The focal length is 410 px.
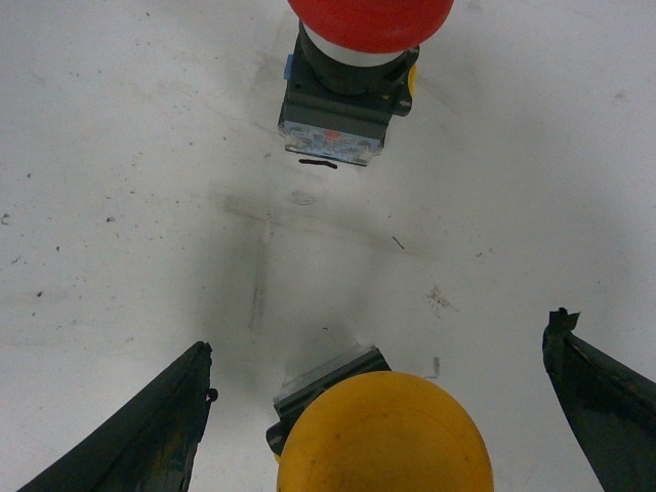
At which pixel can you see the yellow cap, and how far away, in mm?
(384,437), 70 mm

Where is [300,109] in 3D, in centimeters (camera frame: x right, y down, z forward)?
(-0.8, -4.3, 12.3)

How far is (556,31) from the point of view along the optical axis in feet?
0.58

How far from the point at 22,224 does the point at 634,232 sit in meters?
0.23

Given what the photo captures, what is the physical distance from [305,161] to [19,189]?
103mm

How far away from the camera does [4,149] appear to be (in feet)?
0.48

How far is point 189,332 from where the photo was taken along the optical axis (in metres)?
0.14

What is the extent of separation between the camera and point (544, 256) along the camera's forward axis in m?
0.16

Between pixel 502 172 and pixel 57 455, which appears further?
pixel 502 172

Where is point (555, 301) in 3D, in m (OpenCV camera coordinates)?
(0.087, 0.020, 0.156)

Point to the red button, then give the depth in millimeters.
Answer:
(354, 71), 101 millimeters

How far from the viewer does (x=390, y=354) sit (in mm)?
147

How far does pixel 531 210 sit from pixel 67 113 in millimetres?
181

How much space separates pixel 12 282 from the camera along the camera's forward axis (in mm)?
139

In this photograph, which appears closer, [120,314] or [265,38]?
[120,314]

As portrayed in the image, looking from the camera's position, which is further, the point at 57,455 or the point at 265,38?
the point at 265,38

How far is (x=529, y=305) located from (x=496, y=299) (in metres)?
0.01

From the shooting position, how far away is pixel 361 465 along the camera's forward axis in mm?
68

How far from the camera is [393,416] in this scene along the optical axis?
0.234ft
